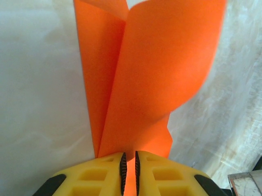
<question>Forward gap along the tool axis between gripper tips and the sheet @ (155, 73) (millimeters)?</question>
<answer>21</answer>
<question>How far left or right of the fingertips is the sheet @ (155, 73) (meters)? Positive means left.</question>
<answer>-0.015</answer>
